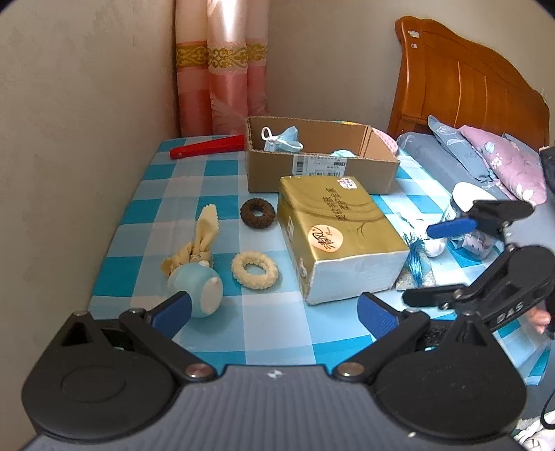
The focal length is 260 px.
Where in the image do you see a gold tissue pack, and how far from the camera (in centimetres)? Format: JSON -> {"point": [338, 236], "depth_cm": 21.3}
